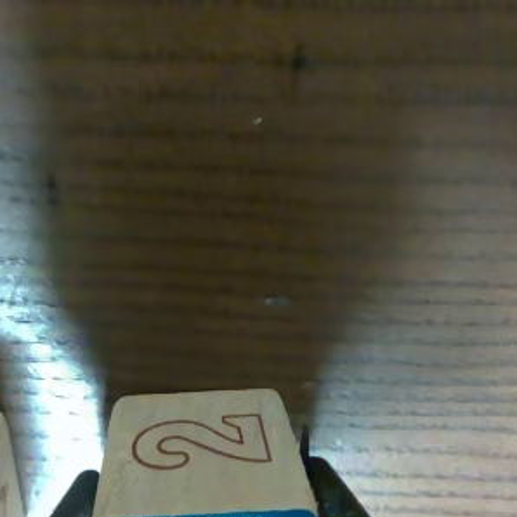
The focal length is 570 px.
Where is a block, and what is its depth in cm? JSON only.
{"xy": [203, 503], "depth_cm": 7.9}
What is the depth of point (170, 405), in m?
0.10
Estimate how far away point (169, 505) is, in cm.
7.9
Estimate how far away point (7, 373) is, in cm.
9.8
